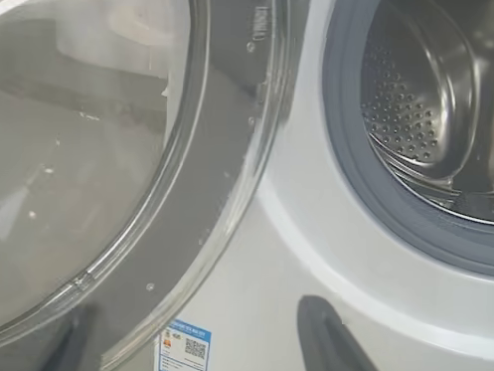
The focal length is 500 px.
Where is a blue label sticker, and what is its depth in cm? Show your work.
Position in the image: (181, 364)
Endpoints: (156, 350), (209, 357)
Size in the image = sqrt((209 - 156)^2 + (357 - 350)^2) = 53 px
Actual size ≈ 6.3 cm
Depth = focal length * actual size / size in the image = 500 * 6.3 / 53 = 59.4 cm
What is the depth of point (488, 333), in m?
0.430
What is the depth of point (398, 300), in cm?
44.6
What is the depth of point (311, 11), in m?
0.330
